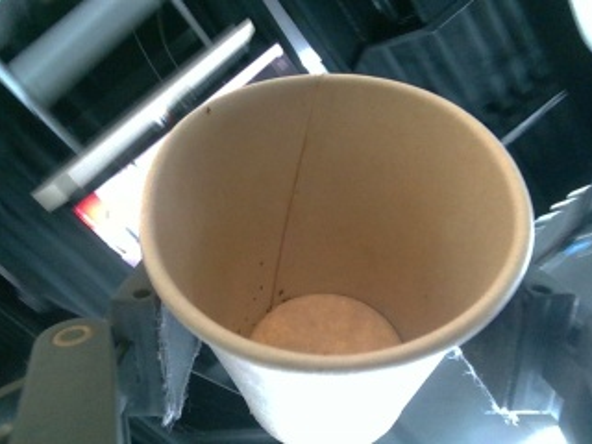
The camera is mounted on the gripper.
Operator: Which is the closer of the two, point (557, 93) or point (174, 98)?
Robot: It looks like point (174, 98) is nearer.
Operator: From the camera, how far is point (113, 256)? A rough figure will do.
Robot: That's 2.2 metres.
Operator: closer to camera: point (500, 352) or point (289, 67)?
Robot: The nearer one is point (500, 352).
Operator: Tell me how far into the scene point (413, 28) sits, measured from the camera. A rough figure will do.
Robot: Looks like 1.9 metres.
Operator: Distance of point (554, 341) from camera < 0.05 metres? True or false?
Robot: False
